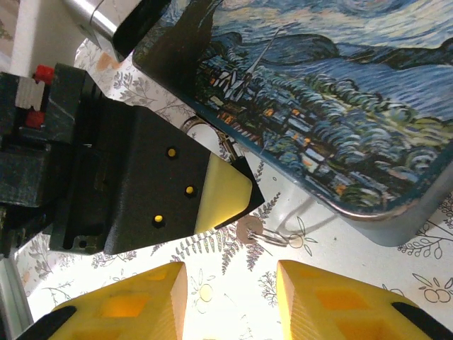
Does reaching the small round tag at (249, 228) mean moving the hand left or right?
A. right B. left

A.

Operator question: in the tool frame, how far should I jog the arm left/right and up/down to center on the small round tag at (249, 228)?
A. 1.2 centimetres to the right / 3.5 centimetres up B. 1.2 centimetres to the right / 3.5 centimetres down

B.

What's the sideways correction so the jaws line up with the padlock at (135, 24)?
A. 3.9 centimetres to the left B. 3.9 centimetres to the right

A.

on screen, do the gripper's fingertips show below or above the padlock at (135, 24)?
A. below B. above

A.

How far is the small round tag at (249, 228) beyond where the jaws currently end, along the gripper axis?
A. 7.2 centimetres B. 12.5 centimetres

A.

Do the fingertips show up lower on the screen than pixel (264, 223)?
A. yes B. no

A.

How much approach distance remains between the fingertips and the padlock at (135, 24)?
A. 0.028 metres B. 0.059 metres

B.

